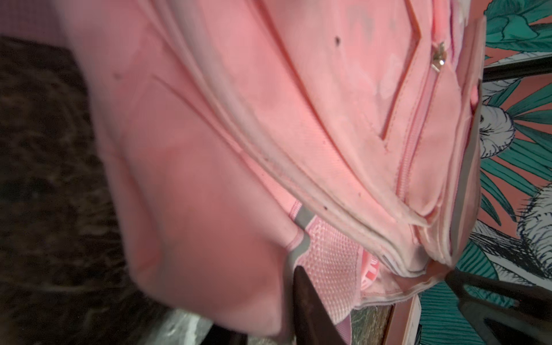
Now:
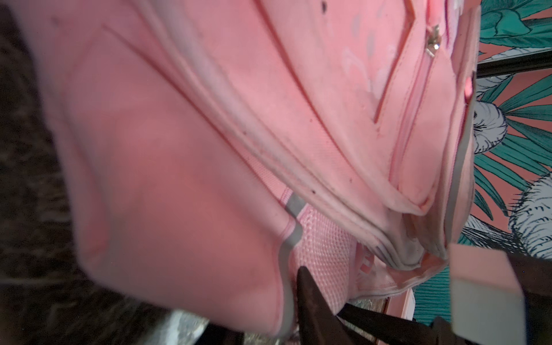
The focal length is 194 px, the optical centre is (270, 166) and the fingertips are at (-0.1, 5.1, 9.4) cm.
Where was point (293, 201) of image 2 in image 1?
[303, 213]
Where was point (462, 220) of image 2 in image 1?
[468, 228]
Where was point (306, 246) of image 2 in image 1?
[314, 255]
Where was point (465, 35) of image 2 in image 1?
[471, 47]
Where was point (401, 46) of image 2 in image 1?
[407, 64]
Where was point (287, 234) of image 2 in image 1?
[295, 244]
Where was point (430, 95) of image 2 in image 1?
[436, 109]
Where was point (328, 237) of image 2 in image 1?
[335, 246]
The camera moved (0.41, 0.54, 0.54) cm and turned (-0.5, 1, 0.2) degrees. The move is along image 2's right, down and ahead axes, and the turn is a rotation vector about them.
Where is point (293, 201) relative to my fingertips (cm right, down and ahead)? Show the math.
Match in image 1: (303, 213)
Lens distortion: small, but non-square pixels can throw off triangulation
Depth by eye ≈ 9.1 cm
Right of the camera = (x - centre x) · depth / focal length = (293 - 270) · 9.1 / 194 = 1.1 cm
Down from the camera = (y - centre y) · depth / focal length = (201 - 166) · 9.1 / 194 = 1.6 cm
Offset = (right, down, depth) - fingertips = (1.1, 1.6, 9.1) - (-0.1, 5.1, 9.4) = (1.2, -3.5, -0.3) cm
Between the fingers? no
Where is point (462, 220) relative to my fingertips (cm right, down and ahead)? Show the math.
Match in image 1: (468, 228)
Lens distortion: small
Without the rotation = (468, 228) rotated by (0.5, -1, -0.2) degrees = (461, 224)
Parallax in y = 224 - 220 = 4 px, too small to triangulate
Depth by eye ≈ 13.7 cm
Right of the camera ≈ 13.6 cm
Down from the camera ≈ 3.6 cm
Offset = (right, down, depth) - fingertips = (13.6, 3.6, 13.7) - (-0.1, 5.1, 9.4) = (13.7, -1.5, 4.3) cm
Between the fingers? no
